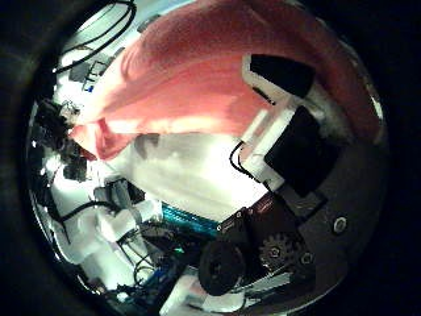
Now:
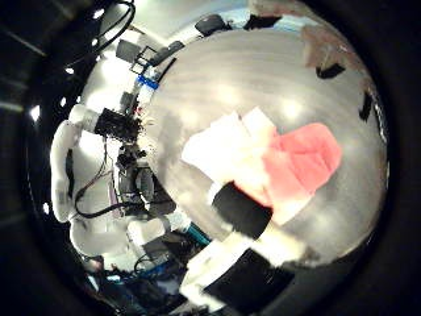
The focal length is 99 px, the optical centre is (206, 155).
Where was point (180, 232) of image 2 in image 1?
[158, 222]
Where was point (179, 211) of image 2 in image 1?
[148, 198]
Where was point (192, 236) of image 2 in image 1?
[170, 221]
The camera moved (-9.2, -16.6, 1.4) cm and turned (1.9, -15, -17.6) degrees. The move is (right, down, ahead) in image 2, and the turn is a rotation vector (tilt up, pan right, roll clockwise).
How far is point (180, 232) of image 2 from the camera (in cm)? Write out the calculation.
Same point in image 1: (158, 222)
Lens distortion: too large to triangulate
Estimated depth ≈ 52.1 cm
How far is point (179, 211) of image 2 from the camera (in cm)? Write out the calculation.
Same point in image 1: (148, 198)
Lens distortion: too large to triangulate
Estimated depth ≈ 53.0 cm
